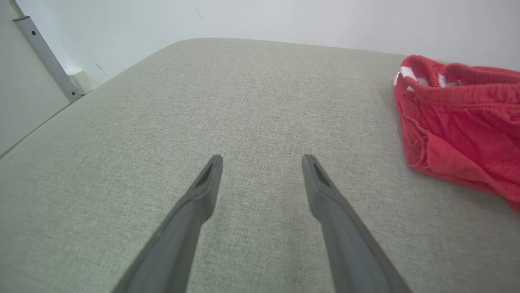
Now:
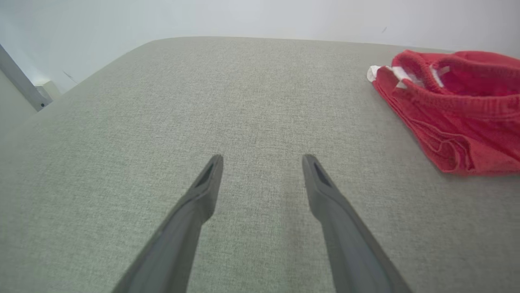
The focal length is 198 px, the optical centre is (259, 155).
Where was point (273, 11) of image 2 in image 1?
[304, 16]
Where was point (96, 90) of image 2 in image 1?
[131, 86]
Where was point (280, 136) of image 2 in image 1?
[315, 148]
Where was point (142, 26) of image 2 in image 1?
[173, 24]
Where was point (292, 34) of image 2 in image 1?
[322, 40]
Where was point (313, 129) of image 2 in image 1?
[349, 143]
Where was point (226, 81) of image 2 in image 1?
[260, 86]
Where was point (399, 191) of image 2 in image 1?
[440, 217]
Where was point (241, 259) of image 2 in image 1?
[275, 274]
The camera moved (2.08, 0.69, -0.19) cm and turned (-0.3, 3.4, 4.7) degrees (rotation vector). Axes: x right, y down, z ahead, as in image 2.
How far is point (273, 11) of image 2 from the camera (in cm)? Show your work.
Same point in image 1: (304, 16)
Lens distortion: small
Without the rotation = (304, 16) rotated by (0.3, -3.4, -4.7) degrees = (281, 13)
Disparity in x = 281 - 273 = 8 px, too small to triangulate
Depth ≈ 51.2 cm
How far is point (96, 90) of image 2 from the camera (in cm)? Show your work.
Same point in image 1: (131, 86)
Lens distortion: too large to triangulate
Depth ≈ 26.6 cm
